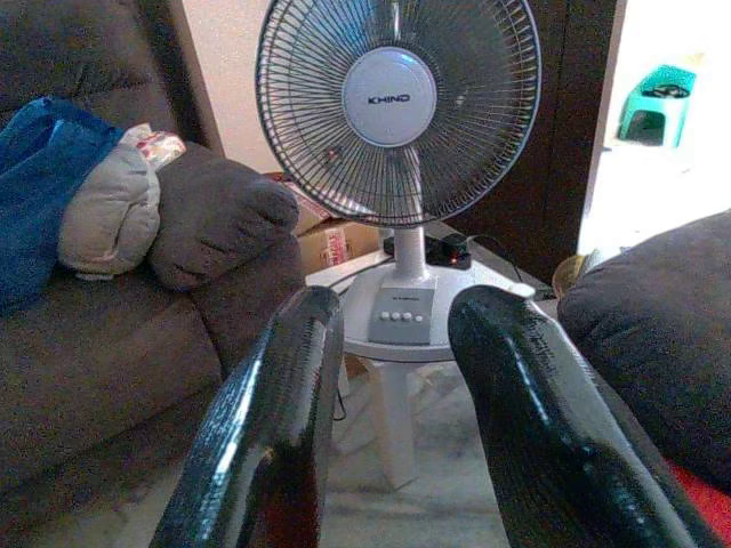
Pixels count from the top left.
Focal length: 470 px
Nudging the grey armrest fabric @ (224, 214) so it sits nearer the image's vertical centre line means moving it which way, right or left?
right

If the image were cropped to keep only x >= width / 2, would the pillow @ (110, 223) be cut out?
yes

